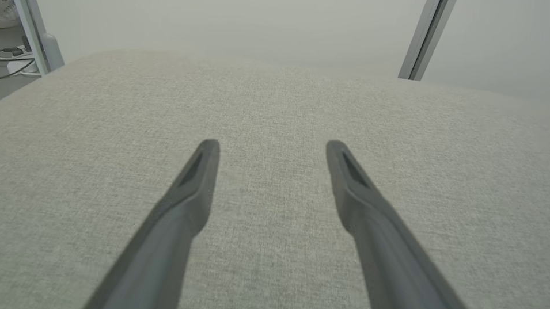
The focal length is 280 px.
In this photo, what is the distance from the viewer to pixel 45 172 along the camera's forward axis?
220mm

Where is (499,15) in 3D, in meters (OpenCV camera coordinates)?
(0.526, -0.326, 0.609)

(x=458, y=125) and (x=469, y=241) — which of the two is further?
(x=458, y=125)

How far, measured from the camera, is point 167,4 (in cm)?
66.7

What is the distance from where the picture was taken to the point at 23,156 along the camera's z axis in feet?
0.76

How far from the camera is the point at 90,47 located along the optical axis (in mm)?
777

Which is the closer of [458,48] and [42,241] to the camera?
[42,241]

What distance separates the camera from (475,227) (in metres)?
0.21

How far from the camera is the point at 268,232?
19.4cm

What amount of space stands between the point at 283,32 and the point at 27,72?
1.14 m

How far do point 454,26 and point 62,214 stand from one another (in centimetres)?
80.7

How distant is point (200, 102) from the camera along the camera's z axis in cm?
30.9

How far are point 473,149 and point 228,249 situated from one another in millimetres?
256

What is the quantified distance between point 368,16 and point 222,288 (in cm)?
67.0

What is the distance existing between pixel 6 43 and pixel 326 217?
172.2 cm

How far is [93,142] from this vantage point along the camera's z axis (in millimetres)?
248

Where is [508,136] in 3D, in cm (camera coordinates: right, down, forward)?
(25.9, -1.9, 30.0)

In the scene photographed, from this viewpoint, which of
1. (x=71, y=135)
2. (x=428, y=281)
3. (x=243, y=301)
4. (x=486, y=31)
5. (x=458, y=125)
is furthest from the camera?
(x=486, y=31)

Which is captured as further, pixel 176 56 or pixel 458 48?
pixel 458 48

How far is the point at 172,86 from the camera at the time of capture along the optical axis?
33.6 centimetres

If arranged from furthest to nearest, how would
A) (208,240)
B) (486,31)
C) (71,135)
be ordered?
(486,31) → (71,135) → (208,240)

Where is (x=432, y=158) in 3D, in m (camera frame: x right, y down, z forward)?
(0.148, 0.004, 0.262)

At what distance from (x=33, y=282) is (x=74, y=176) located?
80mm
